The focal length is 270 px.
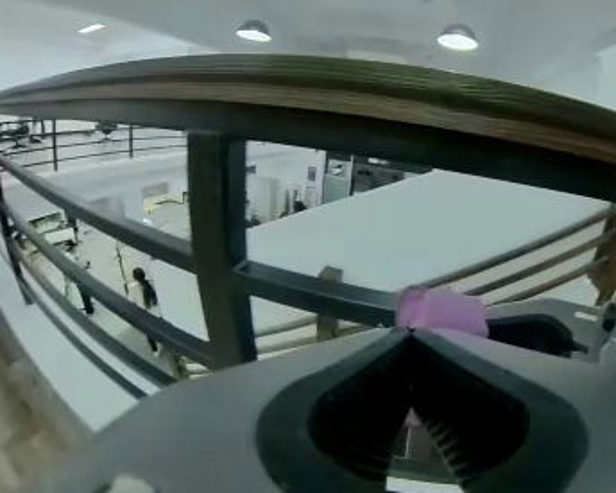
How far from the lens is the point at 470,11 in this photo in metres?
2.827

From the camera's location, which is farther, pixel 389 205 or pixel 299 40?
pixel 299 40

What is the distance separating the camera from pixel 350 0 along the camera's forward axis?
3.600 meters

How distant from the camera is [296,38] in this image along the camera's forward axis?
567.2 centimetres

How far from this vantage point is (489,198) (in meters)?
1.363

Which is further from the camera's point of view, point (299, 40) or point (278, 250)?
point (299, 40)

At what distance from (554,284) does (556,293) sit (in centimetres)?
7.3

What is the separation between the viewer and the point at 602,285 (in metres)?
1.091

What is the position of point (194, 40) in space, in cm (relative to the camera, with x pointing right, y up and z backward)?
(-227.4, 343.7, -409.0)

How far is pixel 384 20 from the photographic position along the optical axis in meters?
4.012

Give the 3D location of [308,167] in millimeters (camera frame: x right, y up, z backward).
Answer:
(-39, 2338, -8038)

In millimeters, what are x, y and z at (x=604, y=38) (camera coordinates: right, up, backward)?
(2197, 1617, -852)

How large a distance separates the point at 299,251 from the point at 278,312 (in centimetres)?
61.1

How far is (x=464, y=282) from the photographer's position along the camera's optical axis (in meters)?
1.574

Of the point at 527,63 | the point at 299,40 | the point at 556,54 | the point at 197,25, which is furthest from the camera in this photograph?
the point at 299,40

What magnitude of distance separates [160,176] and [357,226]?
4069mm

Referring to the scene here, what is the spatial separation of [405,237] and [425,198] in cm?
29.8

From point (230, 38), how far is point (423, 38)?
4036 mm

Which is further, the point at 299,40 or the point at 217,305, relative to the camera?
the point at 299,40

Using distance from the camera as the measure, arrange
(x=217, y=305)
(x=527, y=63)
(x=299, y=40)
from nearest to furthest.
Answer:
(x=217, y=305), (x=527, y=63), (x=299, y=40)

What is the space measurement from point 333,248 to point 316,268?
22.6 centimetres

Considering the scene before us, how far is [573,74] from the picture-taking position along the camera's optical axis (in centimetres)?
162.7

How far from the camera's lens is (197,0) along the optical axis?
11.546 feet
